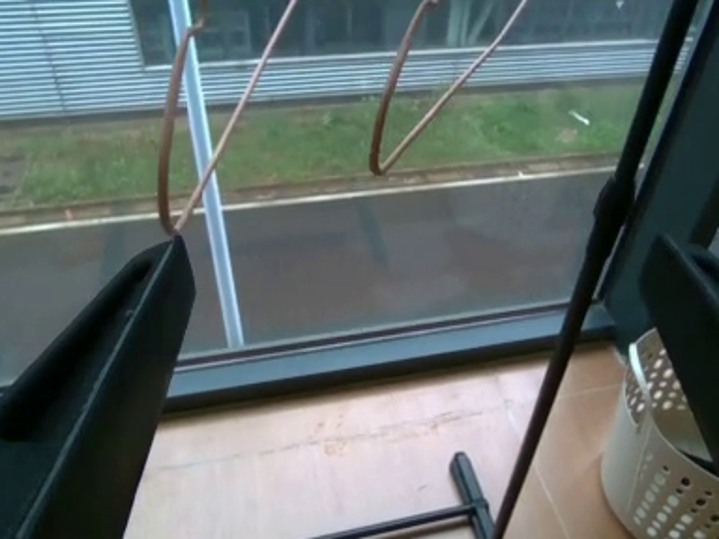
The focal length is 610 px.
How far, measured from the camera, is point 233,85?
3.156ft

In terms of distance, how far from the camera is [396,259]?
1.267 meters

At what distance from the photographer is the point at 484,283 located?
137.7cm

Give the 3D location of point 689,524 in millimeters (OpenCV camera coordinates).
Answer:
(532, 411, 954)

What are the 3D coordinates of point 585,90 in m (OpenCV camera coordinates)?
(0.411, -0.326, 1.104)

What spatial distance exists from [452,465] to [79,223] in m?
0.812

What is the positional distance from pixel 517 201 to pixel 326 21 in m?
0.536

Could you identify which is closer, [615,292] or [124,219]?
[124,219]

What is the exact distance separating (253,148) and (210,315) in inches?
15.24

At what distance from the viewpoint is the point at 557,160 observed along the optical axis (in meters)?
1.190

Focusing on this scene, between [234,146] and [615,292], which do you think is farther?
[615,292]

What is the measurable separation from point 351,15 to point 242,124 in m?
0.242

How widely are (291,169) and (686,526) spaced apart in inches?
34.87

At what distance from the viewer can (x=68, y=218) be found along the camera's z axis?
3.423 ft

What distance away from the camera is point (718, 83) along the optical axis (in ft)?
3.478

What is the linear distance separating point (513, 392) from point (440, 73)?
0.705 m

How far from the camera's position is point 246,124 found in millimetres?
1006

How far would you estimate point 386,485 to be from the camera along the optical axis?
3.808ft

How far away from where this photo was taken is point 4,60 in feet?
2.860

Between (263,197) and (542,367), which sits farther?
(542,367)

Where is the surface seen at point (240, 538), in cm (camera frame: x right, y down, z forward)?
(-20.9, 47.5, 107.8)
